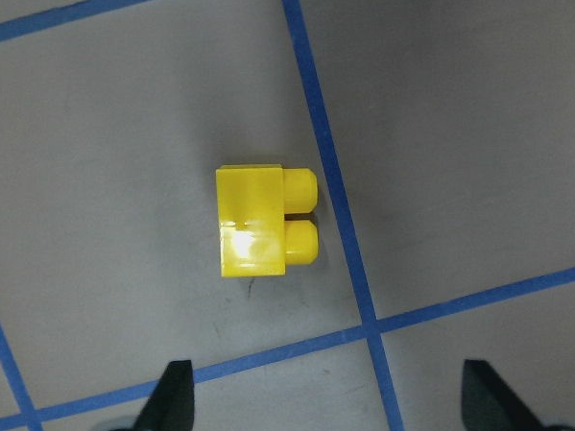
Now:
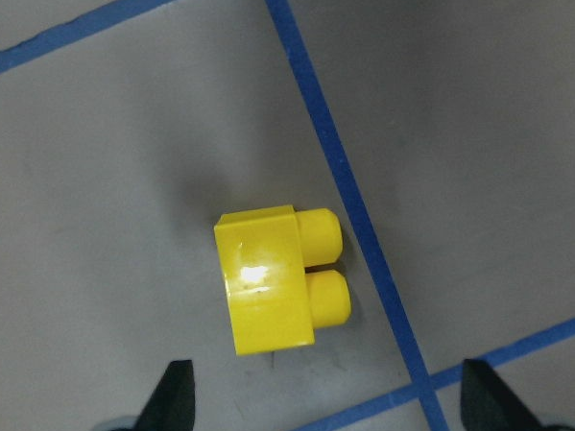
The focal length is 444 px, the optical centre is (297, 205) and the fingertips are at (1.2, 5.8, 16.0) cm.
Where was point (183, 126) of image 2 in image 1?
[201, 88]
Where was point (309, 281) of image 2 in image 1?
[286, 226]
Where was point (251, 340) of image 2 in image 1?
[235, 266]
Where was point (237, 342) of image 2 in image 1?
[223, 266]
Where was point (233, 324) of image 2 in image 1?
[222, 252]
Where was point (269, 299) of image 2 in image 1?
[252, 236]
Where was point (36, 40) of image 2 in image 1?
[89, 3]
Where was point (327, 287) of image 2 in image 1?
[301, 233]
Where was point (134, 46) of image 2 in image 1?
[169, 18]
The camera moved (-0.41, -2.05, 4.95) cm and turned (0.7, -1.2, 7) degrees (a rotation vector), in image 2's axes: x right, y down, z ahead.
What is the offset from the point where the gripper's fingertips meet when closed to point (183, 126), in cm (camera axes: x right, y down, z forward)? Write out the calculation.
Same point in image 1: (201, 88)
Lens distortion: small
Corrected for the turn = (201, 88) rotated by (-0.7, 1.2, -7) degrees = (198, 106)
Disparity in y = 106 − 126 = -20 px
Pixels from centre = 106 − 205 = -99 px
Depth = (focal length × move down − pixels from centre × move ahead) ÷ disparity = (444 × (-2.05) − (-99) × 4.95) ÷ (-20) = (-910.2 − (-490.05)) ÷ (-20) = -420.15 ÷ (-20) = 21.0 cm
Right of the camera = (x − centre x) × depth ÷ focal length = (183 − 297) × 21.0 ÷ 444 = -5.4 cm
Down from the camera = (y − centre y) × depth ÷ focal length = (126 − 205) × 21.0 ÷ 444 = -3.7 cm
Offset = (right, down, depth) − fingertips = (-5.4, -3.7, 21.0) − (1.2, 5.8, 16.0) = (-6.6, -9.5, 5.0) cm
Is that point where the fingertips would close? no
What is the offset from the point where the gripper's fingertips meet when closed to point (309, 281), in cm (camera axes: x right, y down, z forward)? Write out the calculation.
Same point in image 1: (286, 226)
Lens distortion: small
Corrected for the turn = (286, 226) rotated by (-0.7, 1.2, -7) degrees = (298, 232)
Disparity in y = 232 − 281 = -49 px
Pixels from centre = 232 − 205 = 27 px
Depth = (focal length × move down − pixels from centre × move ahead) ÷ disparity = (444 × (-2.05) − 27 × 4.95) ÷ (-49) = (-910.2 − 133.65) ÷ (-49) = -1043.85 ÷ (-49) = 21.3 cm
Right of the camera = (x − centre x) × depth ÷ focal length = (309 − 297) × 21.3 ÷ 444 = 0.6 cm
Down from the camera = (y − centre y) × depth ÷ focal length = (281 − 205) × 21.3 ÷ 444 = 3.6 cm
Offset = (right, down, depth) − fingertips = (0.6, 3.6, 21.3) − (1.2, 5.8, 16.0) = (-0.6, -2.2, 5.3) cm
Is that point where the fingertips would close? no
